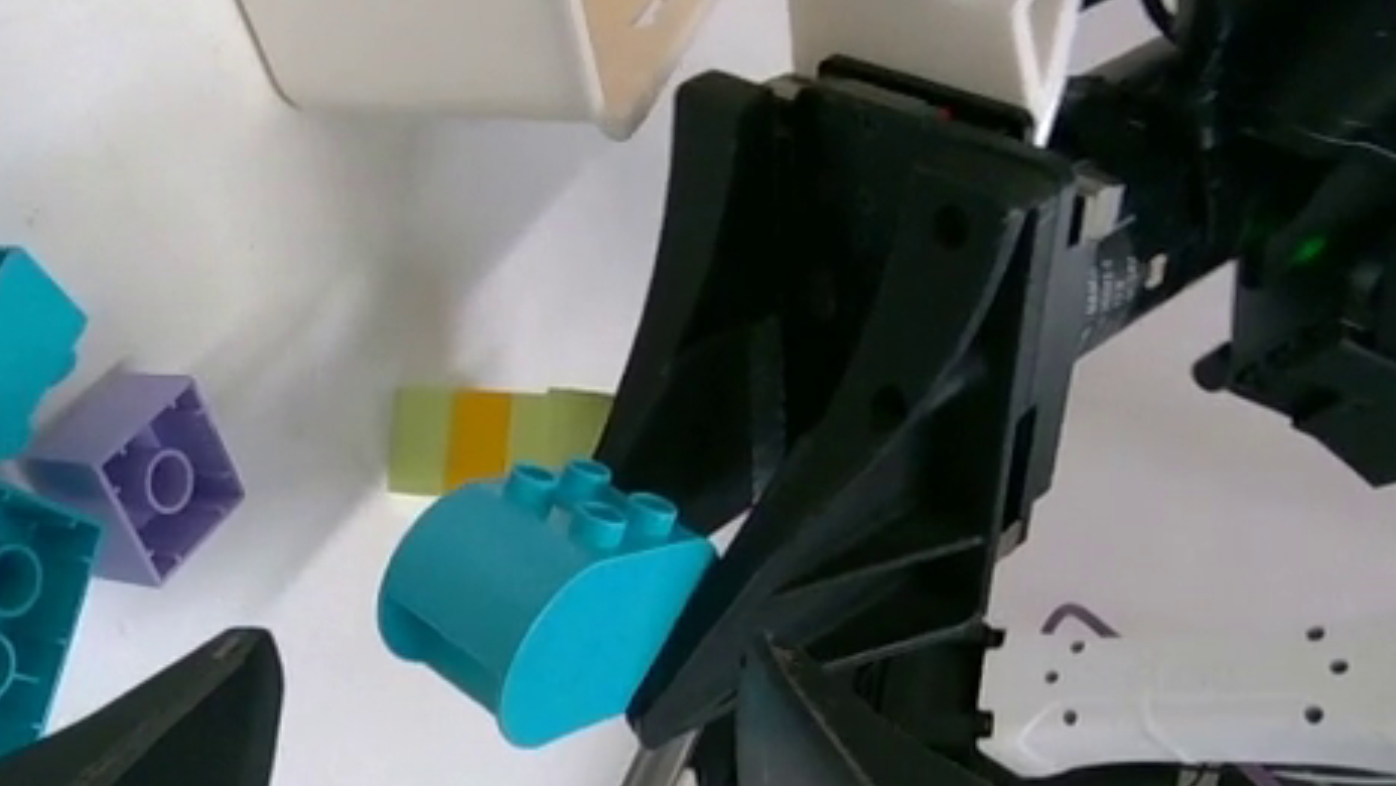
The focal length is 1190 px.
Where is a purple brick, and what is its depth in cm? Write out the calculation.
Location: (134, 457)
Edges: (84, 393), (193, 549)
Size in the image = sqrt((193 - 84)^2 + (549 - 393)^2) = 190 px
Real size ≈ 3.9 cm
Distance from the camera = focal length * real size / size in the image = 1190 * 3.9 / 190 = 24.4 cm
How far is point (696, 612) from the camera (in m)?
0.230
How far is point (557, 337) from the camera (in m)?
0.440
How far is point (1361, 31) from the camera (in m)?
0.211
